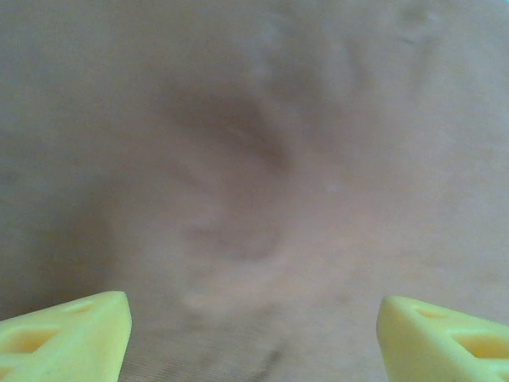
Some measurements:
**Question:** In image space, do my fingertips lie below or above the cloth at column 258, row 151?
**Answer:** Below

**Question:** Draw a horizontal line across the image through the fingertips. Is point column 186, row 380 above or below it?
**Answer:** Below

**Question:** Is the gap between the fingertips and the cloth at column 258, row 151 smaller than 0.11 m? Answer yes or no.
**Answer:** Yes

